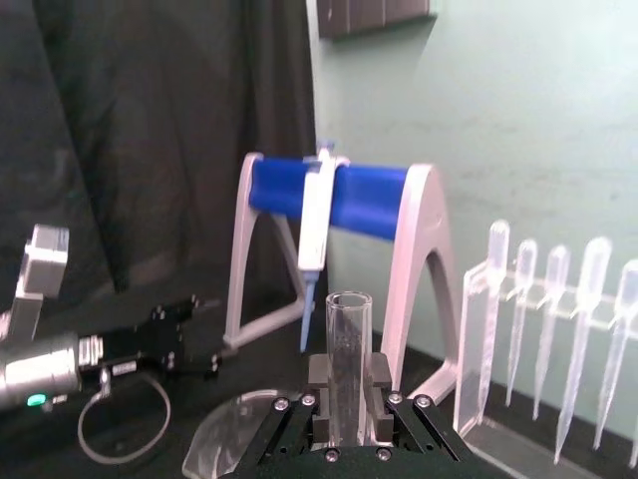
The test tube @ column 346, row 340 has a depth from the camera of 14 cm.
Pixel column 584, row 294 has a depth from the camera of 29 cm.
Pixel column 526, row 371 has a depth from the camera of 79 cm.
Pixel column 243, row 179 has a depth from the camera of 56 cm.
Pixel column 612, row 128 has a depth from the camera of 57 cm.
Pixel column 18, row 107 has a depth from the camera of 62 cm.
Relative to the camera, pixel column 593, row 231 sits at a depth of 62 cm.
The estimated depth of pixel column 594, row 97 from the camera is 57 cm.
